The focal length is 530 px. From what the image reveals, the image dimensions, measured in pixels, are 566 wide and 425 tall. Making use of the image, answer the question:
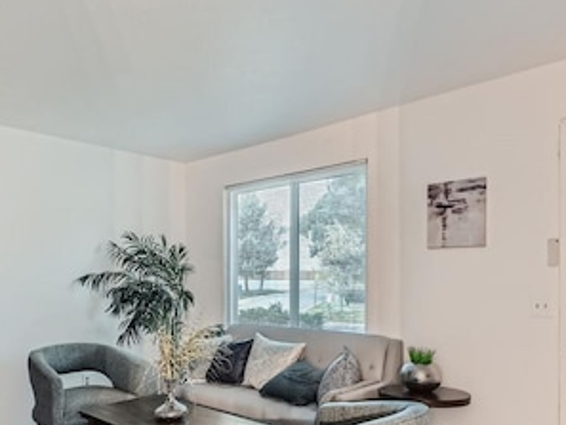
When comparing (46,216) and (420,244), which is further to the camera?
(46,216)

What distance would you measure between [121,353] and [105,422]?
125 cm

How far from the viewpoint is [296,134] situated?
4677 mm

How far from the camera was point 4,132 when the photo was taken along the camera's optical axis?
440 centimetres

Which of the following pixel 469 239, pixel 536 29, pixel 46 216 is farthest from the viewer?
pixel 46 216

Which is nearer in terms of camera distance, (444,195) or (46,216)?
(444,195)

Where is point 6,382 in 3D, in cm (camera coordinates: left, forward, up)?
(224, 414, -139)

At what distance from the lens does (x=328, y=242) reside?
4.45 m

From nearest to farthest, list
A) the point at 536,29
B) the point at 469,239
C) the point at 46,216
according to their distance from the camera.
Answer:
the point at 536,29 → the point at 469,239 → the point at 46,216

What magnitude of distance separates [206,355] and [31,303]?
2151 mm

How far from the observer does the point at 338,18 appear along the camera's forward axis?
8.64ft

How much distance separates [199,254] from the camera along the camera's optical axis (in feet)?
18.0

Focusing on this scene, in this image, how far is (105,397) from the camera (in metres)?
3.69

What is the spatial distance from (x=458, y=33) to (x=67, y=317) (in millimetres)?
3816

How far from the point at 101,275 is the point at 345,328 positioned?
7.44 ft

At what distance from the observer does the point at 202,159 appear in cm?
556

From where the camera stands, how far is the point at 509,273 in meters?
3.18

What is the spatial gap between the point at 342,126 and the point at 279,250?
1248mm

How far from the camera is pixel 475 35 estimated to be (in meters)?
2.81

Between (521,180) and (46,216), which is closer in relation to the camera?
(521,180)

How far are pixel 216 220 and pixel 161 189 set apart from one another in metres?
0.69

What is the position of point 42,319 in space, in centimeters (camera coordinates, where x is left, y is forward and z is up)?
(206, 446, -93)

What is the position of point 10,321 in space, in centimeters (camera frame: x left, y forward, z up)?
(223, 424, -90)
